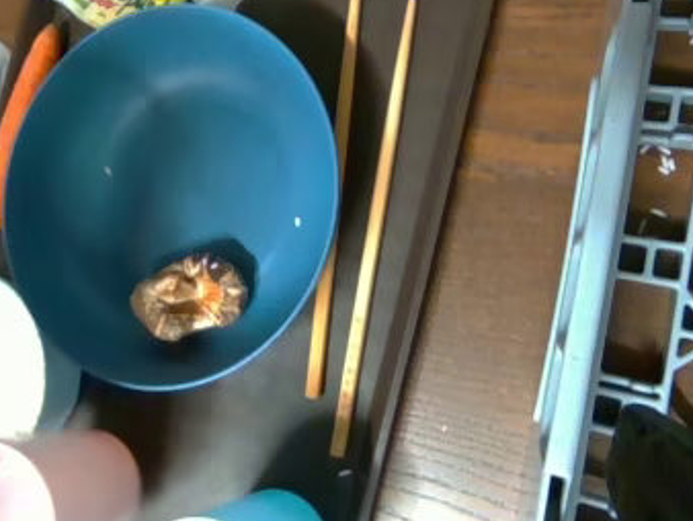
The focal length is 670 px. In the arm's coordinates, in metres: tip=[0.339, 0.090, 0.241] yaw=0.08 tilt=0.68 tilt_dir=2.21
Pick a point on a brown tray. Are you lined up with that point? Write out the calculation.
Brown tray: at (228, 437)
Spot straight below the gripper: (479, 357)
Offset right in the image ≈ -0.134 m
Offset up in the image ≈ -0.047 m
Image right, in the arm's axes = (cos(yaw), sin(yaw)) = (cos(0.08), sin(0.08)) = (0.997, 0.080)
Image up, in the arm's axes = (-sin(yaw), cos(yaw)) = (-0.080, 0.997)
Move = offset right × image right + offset up × image up = -0.134 × (0.997, 0.080) + (-0.047) × (-0.080, 0.997) = (-0.130, -0.058) m
New position = tip + move = (0.339, 0.090) + (-0.130, -0.058) = (0.209, 0.032) m
Length of the move = √((-0.130)² + (-0.058)²) = 0.142 m
Lined up (within 0.02 m)? 0.142 ≥ 0.02, so no
